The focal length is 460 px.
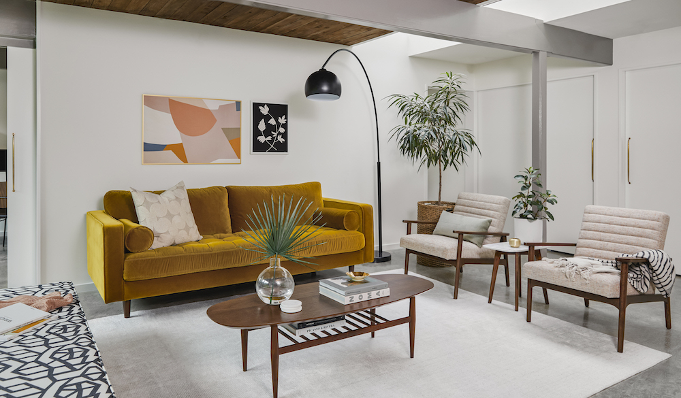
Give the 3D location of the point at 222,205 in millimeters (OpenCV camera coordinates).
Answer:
(-1105, 57, 4266)

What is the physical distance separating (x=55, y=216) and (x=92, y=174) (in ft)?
1.50

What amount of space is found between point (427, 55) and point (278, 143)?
7.59 feet

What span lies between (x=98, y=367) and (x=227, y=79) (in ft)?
11.5

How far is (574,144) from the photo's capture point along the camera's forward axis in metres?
5.39

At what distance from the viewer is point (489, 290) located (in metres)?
3.98

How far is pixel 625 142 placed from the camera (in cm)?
496

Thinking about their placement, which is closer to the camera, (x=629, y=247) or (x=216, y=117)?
(x=629, y=247)

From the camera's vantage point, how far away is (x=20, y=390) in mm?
1430

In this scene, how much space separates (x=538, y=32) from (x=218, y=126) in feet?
10.9

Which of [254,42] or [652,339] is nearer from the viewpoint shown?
[652,339]

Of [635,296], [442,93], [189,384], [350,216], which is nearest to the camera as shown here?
[189,384]

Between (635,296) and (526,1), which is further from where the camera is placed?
(526,1)

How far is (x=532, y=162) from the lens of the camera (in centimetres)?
468

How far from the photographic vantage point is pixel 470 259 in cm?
381

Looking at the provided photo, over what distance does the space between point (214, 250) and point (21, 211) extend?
5.97ft

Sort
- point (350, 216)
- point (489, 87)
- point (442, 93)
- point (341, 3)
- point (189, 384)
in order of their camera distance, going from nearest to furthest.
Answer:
point (189, 384)
point (341, 3)
point (350, 216)
point (442, 93)
point (489, 87)

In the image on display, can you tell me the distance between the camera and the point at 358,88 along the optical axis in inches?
216

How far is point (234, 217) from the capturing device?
4.38 meters

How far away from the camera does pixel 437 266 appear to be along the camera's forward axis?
16.1 feet

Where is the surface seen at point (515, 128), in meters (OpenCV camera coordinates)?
(2.29, -0.92, 5.96)

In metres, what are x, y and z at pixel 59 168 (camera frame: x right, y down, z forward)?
(-2.37, -0.26, 3.86)

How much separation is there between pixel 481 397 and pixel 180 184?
298 centimetres
